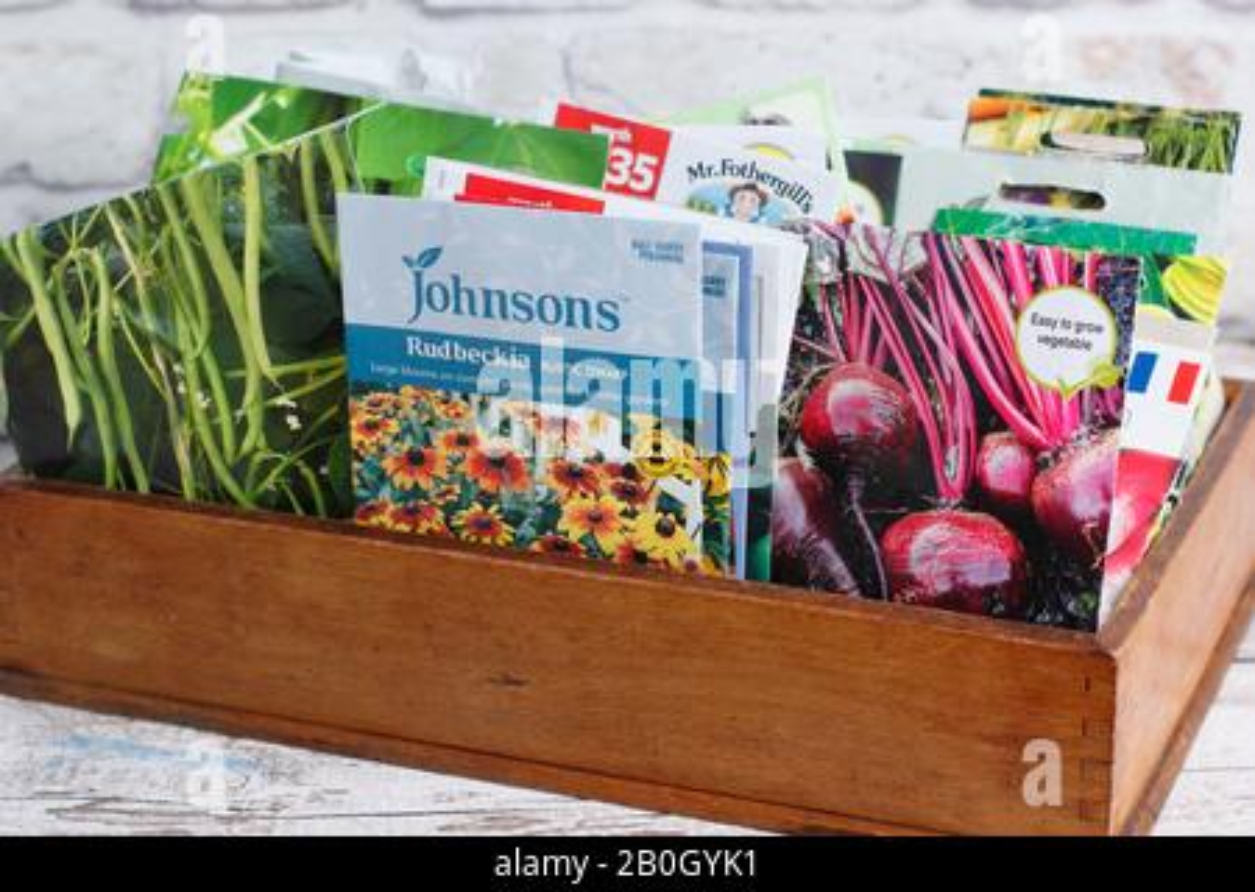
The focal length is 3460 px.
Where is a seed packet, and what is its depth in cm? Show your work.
Pixel: (720, 316)
Edge pixels: (442, 160), (771, 427)
Size in the image = sqrt((771 - 442)**2 + (427 - 160)**2) = 424 px
True size ~ 12.9 cm
Depth = focal length * true size / size in the image = 3460 * 12.9 / 424 = 105.3 cm
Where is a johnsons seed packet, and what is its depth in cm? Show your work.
Pixel: (528, 380)
Edge pixels: (341, 224), (723, 539)
Size in the image = sqrt((723 - 341)**2 + (539 - 224)**2) = 495 px
True size ~ 15.3 cm
Depth = focal length * true size / size in the image = 3460 * 15.3 / 495 = 106.9 cm
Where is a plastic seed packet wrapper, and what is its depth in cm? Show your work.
Pixel: (963, 422)
Edge pixels: (930, 606), (1002, 243)
Size in the image = sqrt((1002 - 930)**2 + (606 - 243)**2) = 370 px
True size ~ 11.1 cm
Depth = focal length * true size / size in the image = 3460 * 11.1 / 370 = 103.8 cm
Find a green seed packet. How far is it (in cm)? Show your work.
Pixel: (1153, 246)
Edge pixels: (938, 213), (1225, 285)
Size in the image = sqrt((1225 - 938)**2 + (285 - 213)**2) = 296 px
True size ~ 9.3 cm
Depth = focal length * true size / size in the image = 3460 * 9.3 / 296 = 108.7 cm
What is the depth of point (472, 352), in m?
1.070
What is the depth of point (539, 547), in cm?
108.2
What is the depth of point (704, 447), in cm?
105.6
